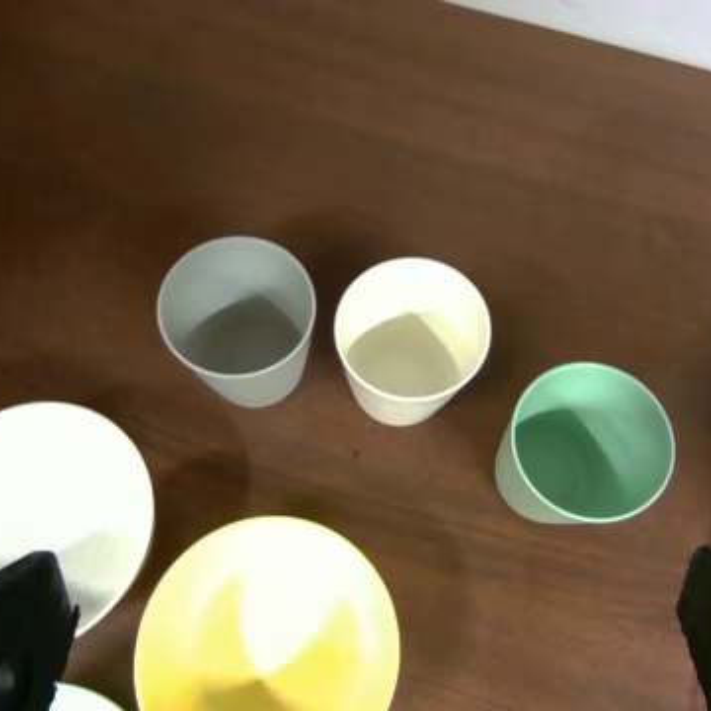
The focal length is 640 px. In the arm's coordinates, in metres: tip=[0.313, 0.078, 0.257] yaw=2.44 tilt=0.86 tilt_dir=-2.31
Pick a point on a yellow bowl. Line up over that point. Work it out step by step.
Yellow bowl: at (269, 625)
Going straight down, the gripper lands at: (356, 617)
Gap right in the picture ≈ -0.045 m
Gap up in the picture ≈ -0.004 m
Picture right, in the arm's axes = (cos(yaw), sin(yaw)) = (cos(2.44), sin(2.44)) = (-0.764, 0.645)
Picture up, in the arm's axes = (-sin(yaw), cos(yaw)) = (-0.645, -0.764)
Move = gap right · picture right + gap up · picture up = -0.045 · (-0.764, 0.645) + (-0.004) · (-0.645, -0.764) = (0.037, -0.026) m
Target = tip + move = (0.313, 0.078) + (0.037, -0.026) = (0.350, 0.052) m
Length of the move = √(0.037² + (-0.026)²) = 0.045 m
Already lined up (within 0.02 m)? 0.045 ≥ 0.02, so no
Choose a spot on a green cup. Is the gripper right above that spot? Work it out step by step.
Green cup: at (585, 461)
Going straight down, the gripper lands at: (356, 617)
Gap right in the picture ≈ 0.130 m
Gap up in the picture ≈ 0.086 m
Picture right, in the arm's axes = (cos(yaw), sin(yaw)) = (cos(2.44), sin(2.44)) = (-0.764, 0.645)
Picture up, in the arm's axes = (-sin(yaw), cos(yaw)) = (-0.645, -0.764)
Move = gap right · picture right + gap up · picture up = 0.130 · (-0.764, 0.645) + 0.086 · (-0.645, -0.764) = (-0.155, 0.018) m
Target = tip + move = (0.313, 0.078) + (-0.155, 0.018) = (0.158, 0.096) m
Length of the move = √((-0.155)² + 0.018²) = 0.156 m
Lined up (within 0.02 m)? 0.156 ≥ 0.02, so no
